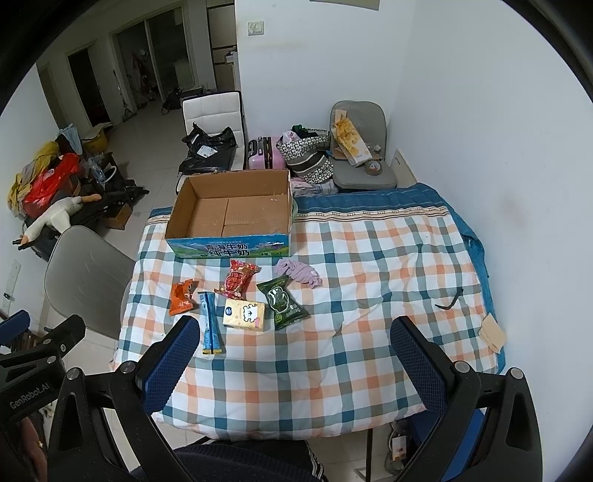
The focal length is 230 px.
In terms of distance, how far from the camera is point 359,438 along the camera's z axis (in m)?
0.804

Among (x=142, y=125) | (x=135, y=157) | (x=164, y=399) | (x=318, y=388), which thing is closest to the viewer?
(x=164, y=399)

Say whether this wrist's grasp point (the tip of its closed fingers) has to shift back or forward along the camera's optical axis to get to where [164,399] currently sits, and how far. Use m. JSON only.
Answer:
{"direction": "back", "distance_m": 0.060}

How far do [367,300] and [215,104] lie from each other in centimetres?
135.5

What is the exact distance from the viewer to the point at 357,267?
0.592m

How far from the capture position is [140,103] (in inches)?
124.63

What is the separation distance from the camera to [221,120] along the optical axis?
3.988 feet

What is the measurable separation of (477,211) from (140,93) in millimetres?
5490

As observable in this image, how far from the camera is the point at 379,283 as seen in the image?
56.4cm

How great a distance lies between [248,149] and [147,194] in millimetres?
1178

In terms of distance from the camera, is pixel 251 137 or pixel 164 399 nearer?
pixel 164 399

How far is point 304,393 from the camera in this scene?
42.5 cm

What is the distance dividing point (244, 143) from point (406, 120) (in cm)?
102.7

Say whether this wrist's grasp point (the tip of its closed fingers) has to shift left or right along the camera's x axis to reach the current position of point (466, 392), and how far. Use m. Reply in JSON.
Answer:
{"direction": "right", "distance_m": 0.058}

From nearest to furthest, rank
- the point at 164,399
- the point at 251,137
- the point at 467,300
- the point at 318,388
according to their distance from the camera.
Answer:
the point at 164,399 → the point at 318,388 → the point at 467,300 → the point at 251,137

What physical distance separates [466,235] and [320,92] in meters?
1.123

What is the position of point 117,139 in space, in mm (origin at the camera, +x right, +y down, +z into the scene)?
(-2817, -1783, 2508)

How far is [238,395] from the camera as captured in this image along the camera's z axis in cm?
40.7

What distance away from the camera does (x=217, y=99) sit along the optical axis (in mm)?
1108

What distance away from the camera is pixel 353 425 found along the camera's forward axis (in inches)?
14.84

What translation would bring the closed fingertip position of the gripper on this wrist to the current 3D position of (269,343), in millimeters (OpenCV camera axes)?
(-56, 170, 355)

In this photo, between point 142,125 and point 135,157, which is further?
point 142,125

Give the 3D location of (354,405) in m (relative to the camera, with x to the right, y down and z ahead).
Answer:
(0.132, 0.337, 0.405)

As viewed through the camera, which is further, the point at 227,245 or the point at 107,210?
the point at 107,210

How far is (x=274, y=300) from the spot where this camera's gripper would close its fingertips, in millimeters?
400

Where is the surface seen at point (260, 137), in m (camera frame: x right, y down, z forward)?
(-0.219, -0.745, 1.363)

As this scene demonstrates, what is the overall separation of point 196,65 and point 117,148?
1.855m
